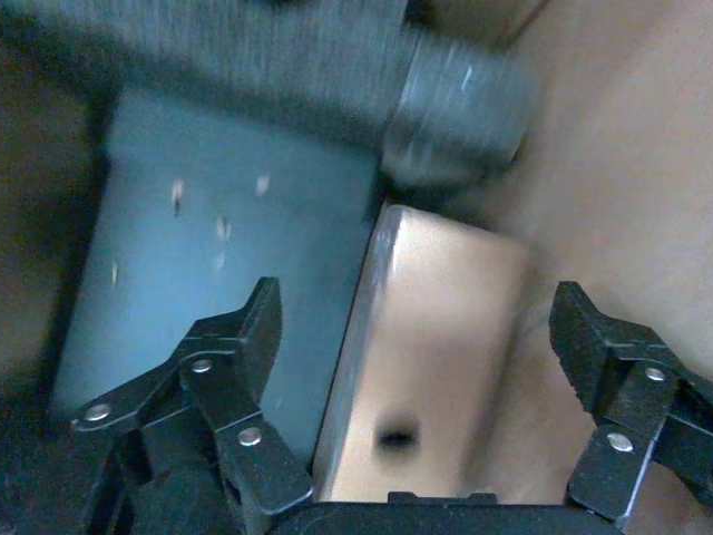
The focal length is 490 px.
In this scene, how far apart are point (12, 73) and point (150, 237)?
0.341ft

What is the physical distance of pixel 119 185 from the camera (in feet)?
0.965

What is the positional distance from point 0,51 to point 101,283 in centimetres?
12.8

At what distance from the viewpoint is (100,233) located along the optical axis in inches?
11.71

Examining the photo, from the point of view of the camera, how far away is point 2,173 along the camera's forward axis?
264 mm

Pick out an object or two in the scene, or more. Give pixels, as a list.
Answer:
- cardboard box (437, 336)

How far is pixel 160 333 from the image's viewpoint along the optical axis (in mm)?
301

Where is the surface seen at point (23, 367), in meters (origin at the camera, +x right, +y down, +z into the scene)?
(-0.194, 0.059, 0.295)

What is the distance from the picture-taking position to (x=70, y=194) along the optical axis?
0.959 ft

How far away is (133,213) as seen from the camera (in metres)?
0.296

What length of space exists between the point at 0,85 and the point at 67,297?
0.118 meters

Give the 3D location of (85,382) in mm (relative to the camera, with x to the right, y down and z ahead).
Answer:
(-164, 70, 304)

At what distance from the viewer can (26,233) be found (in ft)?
0.922

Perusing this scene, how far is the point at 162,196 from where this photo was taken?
0.295 meters
